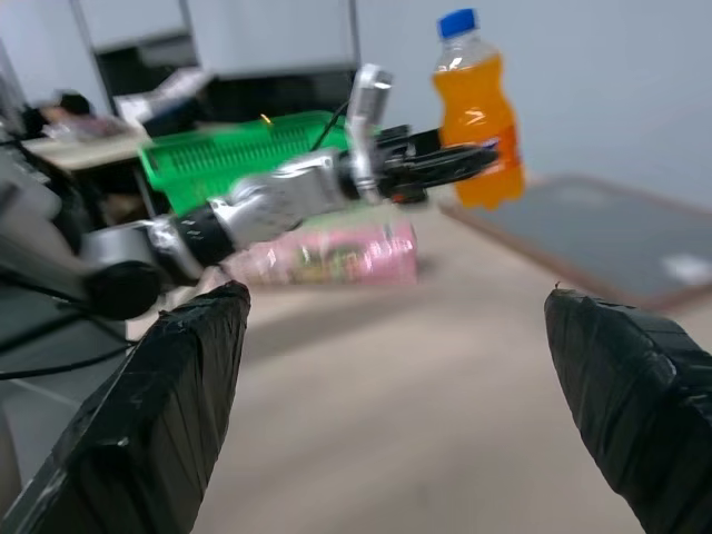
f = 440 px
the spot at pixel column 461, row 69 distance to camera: 34.1 cm.
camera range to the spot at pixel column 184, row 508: 6.7 cm.
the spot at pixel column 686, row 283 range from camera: 41.3 cm.
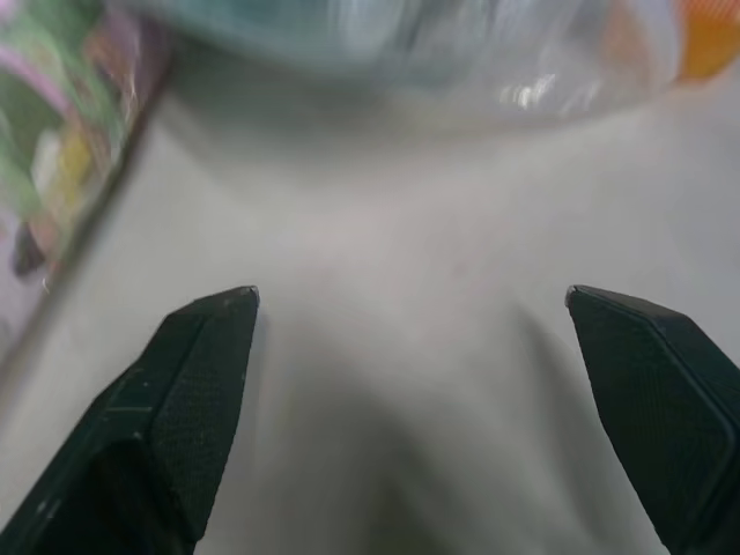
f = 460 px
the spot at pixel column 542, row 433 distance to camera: 9.8 cm.
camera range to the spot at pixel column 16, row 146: 10.2 cm.
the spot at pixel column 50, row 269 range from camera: 10.8 cm.
